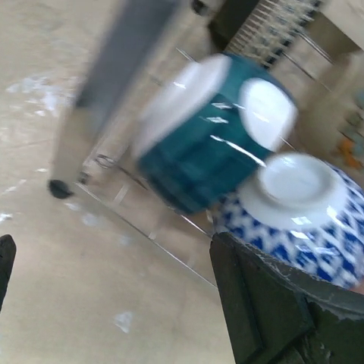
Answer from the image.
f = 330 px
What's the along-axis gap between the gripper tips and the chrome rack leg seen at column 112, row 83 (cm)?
Approximately 3.7 centimeters
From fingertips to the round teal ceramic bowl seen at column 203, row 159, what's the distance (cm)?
Approximately 6.8 centimeters
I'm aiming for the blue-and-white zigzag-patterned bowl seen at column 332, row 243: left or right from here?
Right
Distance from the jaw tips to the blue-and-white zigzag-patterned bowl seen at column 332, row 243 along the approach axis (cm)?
Approximately 2.6 centimeters
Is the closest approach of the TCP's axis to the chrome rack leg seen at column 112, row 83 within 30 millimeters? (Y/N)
N
